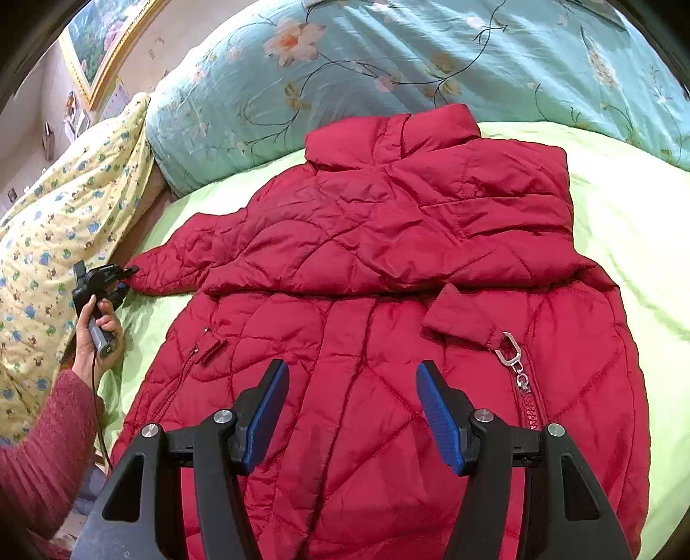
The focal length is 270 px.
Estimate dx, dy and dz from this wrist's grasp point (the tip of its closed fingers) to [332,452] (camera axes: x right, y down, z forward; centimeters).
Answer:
(-1.3, 6.7, 2.3)

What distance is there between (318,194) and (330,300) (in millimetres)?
123

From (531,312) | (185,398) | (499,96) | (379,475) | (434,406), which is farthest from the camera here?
(499,96)

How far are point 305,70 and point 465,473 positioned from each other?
20.78 inches

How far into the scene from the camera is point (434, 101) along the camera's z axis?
33.5 centimetres

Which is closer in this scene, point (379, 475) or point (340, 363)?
point (379, 475)

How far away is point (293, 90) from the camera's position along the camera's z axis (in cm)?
36.7

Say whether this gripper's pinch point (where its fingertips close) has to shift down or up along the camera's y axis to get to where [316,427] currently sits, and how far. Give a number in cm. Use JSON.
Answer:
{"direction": "down", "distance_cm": 5.5}

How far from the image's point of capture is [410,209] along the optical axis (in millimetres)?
249

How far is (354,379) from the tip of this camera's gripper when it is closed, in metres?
0.06

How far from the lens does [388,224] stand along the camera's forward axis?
244 mm

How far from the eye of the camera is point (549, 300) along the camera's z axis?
6.38 inches

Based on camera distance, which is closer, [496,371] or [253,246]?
[496,371]

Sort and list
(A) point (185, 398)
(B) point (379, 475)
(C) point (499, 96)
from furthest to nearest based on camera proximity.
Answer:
(C) point (499, 96) → (A) point (185, 398) → (B) point (379, 475)

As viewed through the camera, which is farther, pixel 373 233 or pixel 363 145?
pixel 363 145

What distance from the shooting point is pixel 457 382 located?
0.15 m

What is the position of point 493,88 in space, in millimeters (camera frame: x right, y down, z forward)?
(225, -324, 278)

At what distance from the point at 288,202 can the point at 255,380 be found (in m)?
0.20

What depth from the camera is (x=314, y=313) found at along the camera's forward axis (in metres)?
0.23

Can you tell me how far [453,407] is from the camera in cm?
8.0

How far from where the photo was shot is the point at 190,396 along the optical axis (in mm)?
213

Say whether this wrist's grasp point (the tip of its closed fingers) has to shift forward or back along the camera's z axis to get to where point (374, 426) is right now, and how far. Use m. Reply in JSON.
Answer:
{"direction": "forward", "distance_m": 0.025}

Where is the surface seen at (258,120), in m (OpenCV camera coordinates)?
(-0.185, -0.352, 0.431)

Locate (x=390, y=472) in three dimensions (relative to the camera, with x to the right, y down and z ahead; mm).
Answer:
(24, 104, 129)

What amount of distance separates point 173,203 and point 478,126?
841 millimetres

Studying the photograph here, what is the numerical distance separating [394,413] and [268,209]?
26.3 cm

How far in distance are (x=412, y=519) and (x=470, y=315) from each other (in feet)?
0.45
